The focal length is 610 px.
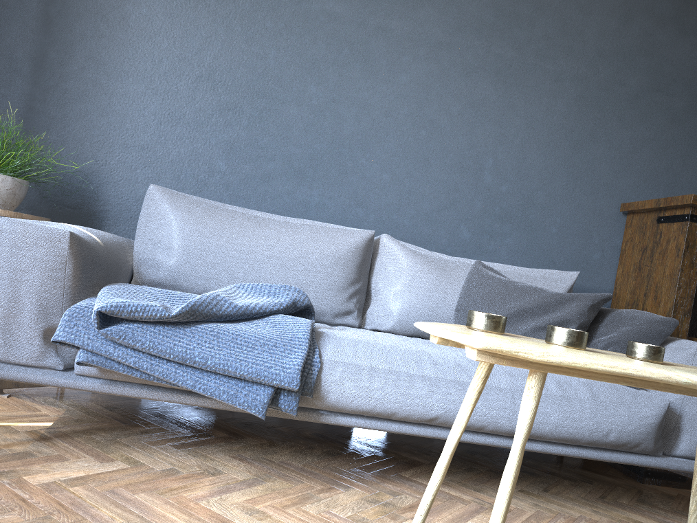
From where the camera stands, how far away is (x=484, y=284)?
221 centimetres

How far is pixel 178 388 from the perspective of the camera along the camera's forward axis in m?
1.58

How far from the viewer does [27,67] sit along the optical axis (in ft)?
7.77

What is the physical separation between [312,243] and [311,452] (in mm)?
730

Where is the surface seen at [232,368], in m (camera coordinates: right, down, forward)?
(-0.29, 0.27, 1.52)

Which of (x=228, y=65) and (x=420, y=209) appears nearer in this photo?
(x=228, y=65)

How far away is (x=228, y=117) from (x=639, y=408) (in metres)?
1.85

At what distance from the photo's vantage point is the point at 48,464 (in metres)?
1.51

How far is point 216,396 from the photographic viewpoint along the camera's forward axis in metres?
1.50

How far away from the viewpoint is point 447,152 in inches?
106

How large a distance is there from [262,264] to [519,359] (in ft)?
4.40

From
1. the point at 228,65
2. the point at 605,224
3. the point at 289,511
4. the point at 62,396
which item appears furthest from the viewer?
the point at 605,224

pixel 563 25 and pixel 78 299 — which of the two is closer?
pixel 78 299

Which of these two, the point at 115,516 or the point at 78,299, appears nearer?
the point at 115,516

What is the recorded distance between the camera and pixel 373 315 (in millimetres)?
2337

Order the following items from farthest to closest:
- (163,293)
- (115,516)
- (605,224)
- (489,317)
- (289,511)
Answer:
(605,224), (163,293), (289,511), (115,516), (489,317)

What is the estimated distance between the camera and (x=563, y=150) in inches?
111

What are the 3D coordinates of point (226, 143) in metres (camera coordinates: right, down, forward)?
(-0.50, -0.49, 2.52)

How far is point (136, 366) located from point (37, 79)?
1.48m

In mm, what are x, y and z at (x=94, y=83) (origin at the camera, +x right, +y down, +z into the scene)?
(-1002, -702, 2417)

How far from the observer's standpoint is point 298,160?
2574 millimetres

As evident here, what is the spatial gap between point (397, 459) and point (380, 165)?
1221 millimetres

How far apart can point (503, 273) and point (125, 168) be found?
1.56 meters
